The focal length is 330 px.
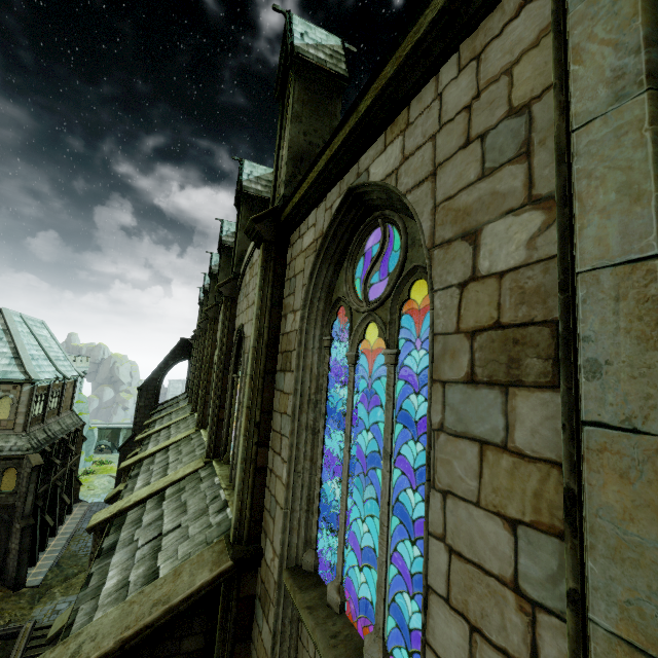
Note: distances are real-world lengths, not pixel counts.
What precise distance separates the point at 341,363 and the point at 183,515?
6.05 metres

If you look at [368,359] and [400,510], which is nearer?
[368,359]

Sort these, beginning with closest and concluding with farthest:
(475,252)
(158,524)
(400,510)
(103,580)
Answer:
1. (475,252)
2. (103,580)
3. (158,524)
4. (400,510)

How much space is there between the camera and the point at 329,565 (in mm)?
4957

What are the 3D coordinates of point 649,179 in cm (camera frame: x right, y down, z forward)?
(103, -48, 106)

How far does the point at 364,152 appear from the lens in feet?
13.4

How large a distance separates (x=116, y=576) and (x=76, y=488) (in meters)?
41.9

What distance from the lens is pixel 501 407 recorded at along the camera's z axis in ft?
6.53

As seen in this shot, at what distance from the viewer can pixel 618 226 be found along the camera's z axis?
1.12 m

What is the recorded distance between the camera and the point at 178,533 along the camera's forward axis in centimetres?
741

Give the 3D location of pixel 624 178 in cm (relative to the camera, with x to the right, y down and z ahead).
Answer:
(101, -51, 112)

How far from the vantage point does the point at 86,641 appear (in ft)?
16.5

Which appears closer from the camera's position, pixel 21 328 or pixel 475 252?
pixel 475 252

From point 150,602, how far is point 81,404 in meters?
56.4

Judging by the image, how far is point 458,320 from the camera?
2.38 meters

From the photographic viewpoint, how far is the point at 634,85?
1.13 metres

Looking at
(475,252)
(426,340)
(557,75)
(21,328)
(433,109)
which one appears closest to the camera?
(557,75)

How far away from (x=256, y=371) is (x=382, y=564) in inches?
153

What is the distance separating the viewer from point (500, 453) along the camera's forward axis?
1.96m

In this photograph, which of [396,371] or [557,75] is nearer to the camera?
[557,75]

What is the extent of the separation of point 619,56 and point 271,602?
269 inches

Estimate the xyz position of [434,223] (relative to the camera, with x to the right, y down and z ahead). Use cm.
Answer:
(89, -89, 277)

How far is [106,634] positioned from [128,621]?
306 mm
